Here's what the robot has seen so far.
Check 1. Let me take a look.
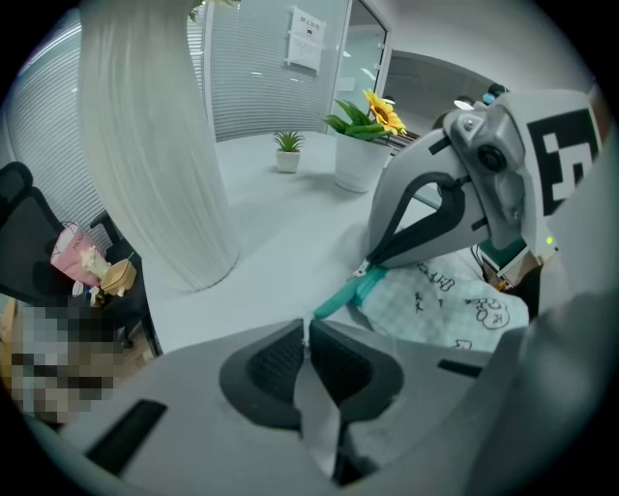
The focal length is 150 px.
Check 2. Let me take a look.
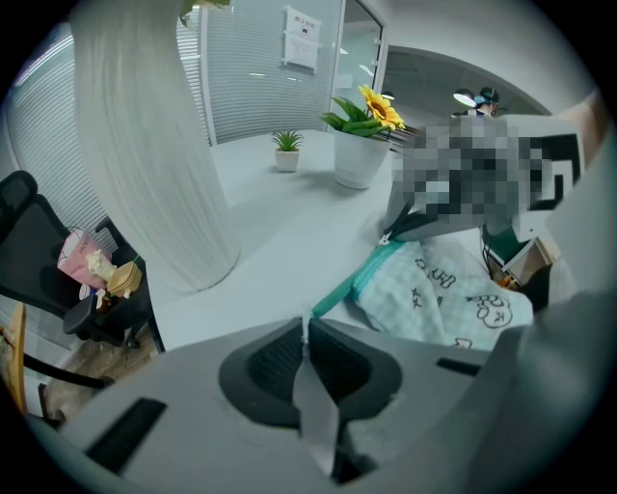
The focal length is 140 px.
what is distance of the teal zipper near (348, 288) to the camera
0.122 m

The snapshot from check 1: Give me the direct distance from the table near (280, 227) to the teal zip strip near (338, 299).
0.111 m

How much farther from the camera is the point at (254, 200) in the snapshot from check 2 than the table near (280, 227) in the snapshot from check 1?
0.039 m

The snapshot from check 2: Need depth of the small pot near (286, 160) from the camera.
0.274 m

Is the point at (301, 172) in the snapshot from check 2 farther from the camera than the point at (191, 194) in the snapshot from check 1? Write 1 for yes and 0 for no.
1

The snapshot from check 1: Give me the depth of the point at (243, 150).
0.420 m

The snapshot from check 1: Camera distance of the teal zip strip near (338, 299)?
0.106 m

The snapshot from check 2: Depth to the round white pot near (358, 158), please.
0.212 m

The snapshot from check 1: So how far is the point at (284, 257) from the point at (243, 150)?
0.482 m

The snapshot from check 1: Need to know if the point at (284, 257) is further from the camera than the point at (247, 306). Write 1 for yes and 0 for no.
1

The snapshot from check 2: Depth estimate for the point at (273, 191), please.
0.236 m

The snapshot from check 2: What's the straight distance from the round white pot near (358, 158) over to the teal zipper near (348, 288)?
0.209 m

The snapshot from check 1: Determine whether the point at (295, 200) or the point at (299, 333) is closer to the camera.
The point at (299, 333)

